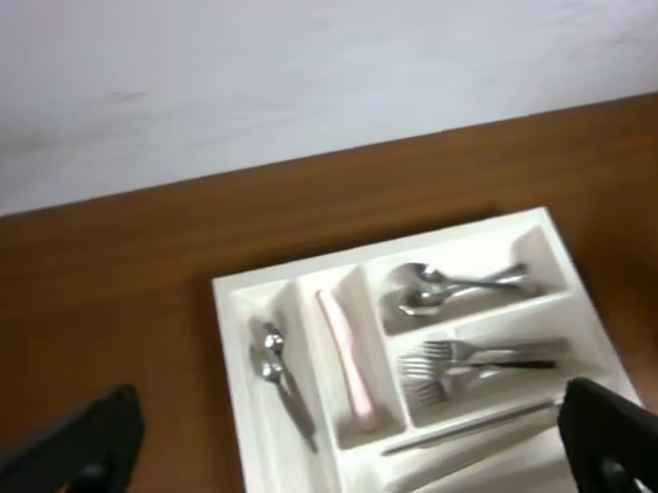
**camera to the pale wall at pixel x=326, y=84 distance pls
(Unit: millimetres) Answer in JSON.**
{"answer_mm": 546}

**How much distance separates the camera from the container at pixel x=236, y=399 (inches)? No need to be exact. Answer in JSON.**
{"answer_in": 19}

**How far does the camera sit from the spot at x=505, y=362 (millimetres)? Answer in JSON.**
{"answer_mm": 533}

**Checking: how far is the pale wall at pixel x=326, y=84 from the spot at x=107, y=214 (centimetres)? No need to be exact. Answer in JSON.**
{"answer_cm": 35}

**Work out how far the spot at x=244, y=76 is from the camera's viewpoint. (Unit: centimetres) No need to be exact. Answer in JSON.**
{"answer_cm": 51}

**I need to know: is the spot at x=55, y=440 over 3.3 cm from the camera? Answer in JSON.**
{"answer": true}

